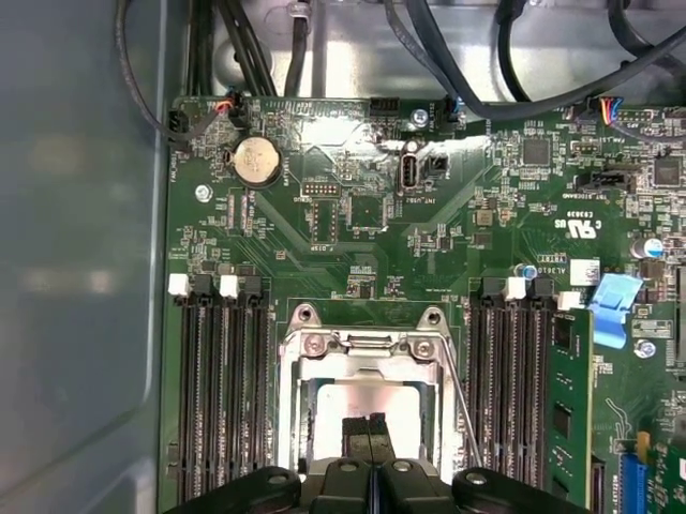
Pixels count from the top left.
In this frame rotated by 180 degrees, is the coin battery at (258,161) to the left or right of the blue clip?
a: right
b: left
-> a
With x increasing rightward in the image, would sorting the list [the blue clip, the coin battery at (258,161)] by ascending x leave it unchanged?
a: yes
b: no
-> b
